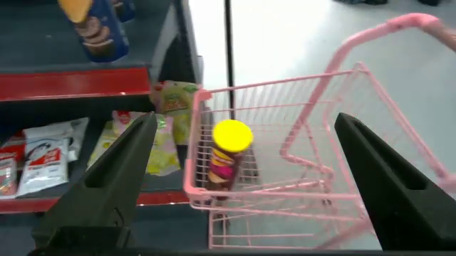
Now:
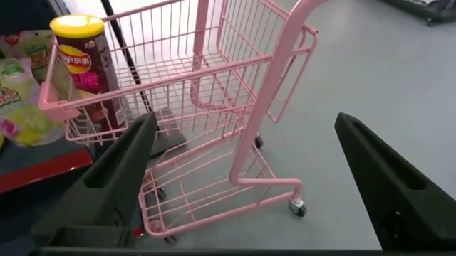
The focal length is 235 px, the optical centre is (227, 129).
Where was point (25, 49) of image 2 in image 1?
[165, 95]
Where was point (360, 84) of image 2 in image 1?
out of view
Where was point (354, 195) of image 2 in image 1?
out of view
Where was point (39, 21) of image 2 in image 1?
[180, 74]
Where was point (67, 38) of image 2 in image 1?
[224, 149]
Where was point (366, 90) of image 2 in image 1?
out of view
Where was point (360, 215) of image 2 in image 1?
out of view
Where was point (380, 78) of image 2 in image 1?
out of view
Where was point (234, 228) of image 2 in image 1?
out of view
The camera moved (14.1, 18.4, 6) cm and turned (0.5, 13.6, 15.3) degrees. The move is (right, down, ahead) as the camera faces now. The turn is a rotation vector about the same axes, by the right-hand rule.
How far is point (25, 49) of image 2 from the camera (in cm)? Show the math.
In image 1: (165, 95)
Lens distortion: small
With the camera's turn undone = (165, 95) rotated by (-0.5, -13.6, -15.3) degrees = (93, 121)
Parallax in y = 121 - 49 = 72 px
Pixels from centre = 121 - 129 = -8 px
Depth = (focal length × move down - pixels from centre × move ahead) / parallax = (235 × 18.4 - (-8) × 6) / 72 = (4324 - (-48)) / 72 = 4372 / 72 = 60.7 cm
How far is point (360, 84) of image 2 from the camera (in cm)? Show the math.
In image 1: out of view, so can't triangulate
Depth ≈ 159.5 cm
